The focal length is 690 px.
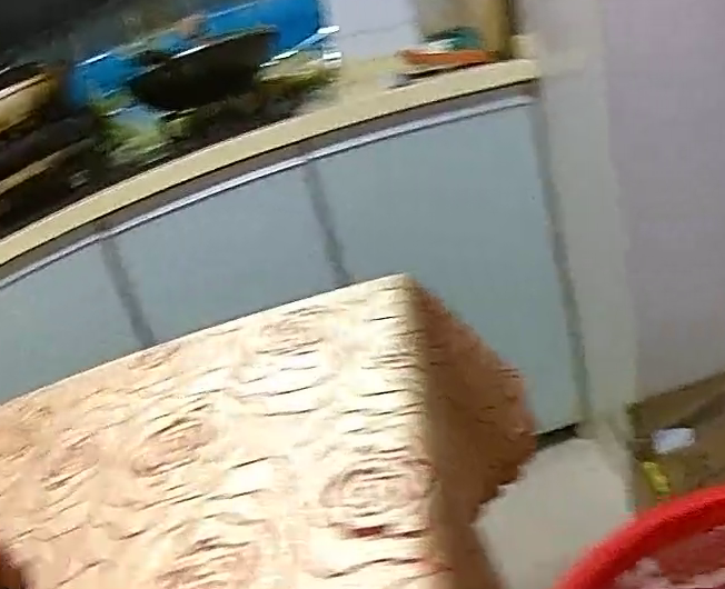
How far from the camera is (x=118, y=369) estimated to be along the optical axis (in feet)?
1.953

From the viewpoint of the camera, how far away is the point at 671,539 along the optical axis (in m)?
0.246

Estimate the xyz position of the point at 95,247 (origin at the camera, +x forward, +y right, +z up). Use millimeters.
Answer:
(1122, -465, 99)

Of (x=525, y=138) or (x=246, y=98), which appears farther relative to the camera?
(x=246, y=98)

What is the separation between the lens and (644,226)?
35.83 inches

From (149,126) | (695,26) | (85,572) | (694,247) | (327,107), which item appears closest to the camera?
(85,572)

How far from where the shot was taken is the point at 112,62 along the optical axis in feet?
5.043

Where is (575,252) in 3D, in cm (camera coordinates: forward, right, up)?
(113.2, 35.8, 7.7)

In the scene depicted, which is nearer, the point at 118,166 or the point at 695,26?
the point at 695,26

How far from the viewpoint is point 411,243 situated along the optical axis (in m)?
1.172

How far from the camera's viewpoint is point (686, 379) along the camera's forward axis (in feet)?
3.312

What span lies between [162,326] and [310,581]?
0.962m

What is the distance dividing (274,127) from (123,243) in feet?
1.027

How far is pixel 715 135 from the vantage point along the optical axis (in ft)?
2.827

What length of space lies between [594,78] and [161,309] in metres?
0.782

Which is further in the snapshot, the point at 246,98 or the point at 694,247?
the point at 246,98

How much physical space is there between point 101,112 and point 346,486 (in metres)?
1.510

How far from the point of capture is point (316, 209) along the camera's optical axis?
113.9 cm

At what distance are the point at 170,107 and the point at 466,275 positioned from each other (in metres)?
0.677

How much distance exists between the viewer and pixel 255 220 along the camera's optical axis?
113.6 centimetres

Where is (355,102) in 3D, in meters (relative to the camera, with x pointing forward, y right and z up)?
(1.090, -0.024, 0.312)

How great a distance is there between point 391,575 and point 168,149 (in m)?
1.141

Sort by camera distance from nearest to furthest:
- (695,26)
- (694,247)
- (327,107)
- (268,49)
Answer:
1. (695,26)
2. (694,247)
3. (327,107)
4. (268,49)
